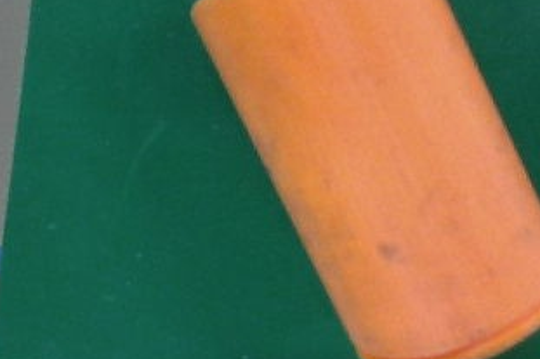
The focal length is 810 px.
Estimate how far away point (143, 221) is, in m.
0.186
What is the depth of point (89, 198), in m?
0.186
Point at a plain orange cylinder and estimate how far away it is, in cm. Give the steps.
Position in the image: (337, 47)
Edge pixels: (285, 204), (492, 103)
Apparent size = sqrt((492 - 285)^2 + (204 - 103)^2) = 230 px
Actual size: about 4.6 cm
Distance = focal length * actual size / apparent size = 810 * 4.6 / 230 = 16.2 cm
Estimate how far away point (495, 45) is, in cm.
17.4
